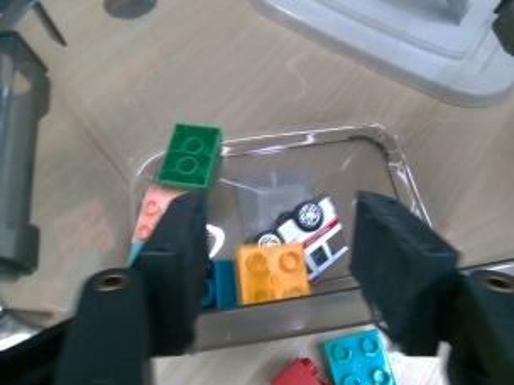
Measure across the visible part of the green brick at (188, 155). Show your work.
Actual span: about 3.5 cm
Edge pixels: (167, 152), (218, 161)
Span in the image = sqrt((218 - 167)^2 + (161 - 152)^2) = 52 px
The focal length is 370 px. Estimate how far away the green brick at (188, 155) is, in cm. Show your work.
Depth = focal length * actual span / span in the image = 370 * 3.5 / 52 = 24.9 cm
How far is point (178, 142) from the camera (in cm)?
25.1
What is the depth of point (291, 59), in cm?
30.9
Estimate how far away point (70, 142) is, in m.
0.178
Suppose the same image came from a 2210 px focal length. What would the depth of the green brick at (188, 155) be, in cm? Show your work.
Depth = focal length * actual span / span in the image = 2210 * 3.5 / 52 = 148.8 cm
